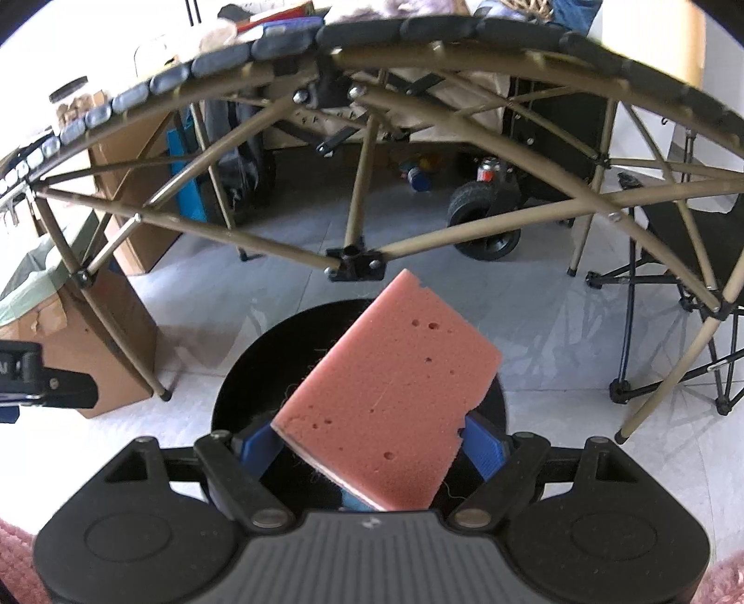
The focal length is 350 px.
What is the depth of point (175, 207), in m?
0.917
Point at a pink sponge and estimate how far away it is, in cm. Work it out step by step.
Position in the image: (395, 400)
Edge pixels: (333, 346), (457, 451)
Span in pixels = √((457 - 333)² + (451 - 346)²) = 162 px
Physical span ≈ 6.3 cm
Depth = focal length × physical span / span in pixels = 350 × 6.3 / 162 = 13.6 cm
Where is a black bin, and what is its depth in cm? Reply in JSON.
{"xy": [242, 386], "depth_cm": 27.2}
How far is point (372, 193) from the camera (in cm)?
102.6
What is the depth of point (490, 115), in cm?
56.3
